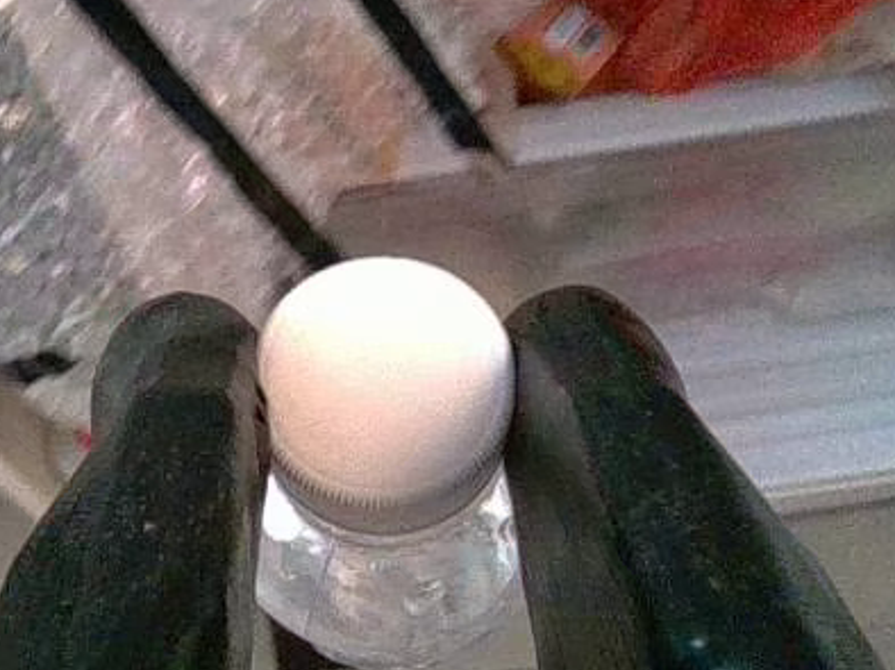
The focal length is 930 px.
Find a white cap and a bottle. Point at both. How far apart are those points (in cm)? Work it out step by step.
White cap: at (387, 380), depth: about 9.1 cm
Bottle: at (387, 546), depth: about 9.8 cm
Gap across the image: about 1.8 cm
Depth gap = 9.8 - 9.1 = 0.7 cm
Distance = sqrt(gap across the image^2 + depth gap^2) = sqrt(1.8^2 + 0.7^2) = 1.9 cm
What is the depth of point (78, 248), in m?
0.25
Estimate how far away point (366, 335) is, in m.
0.09
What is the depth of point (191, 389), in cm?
7.3
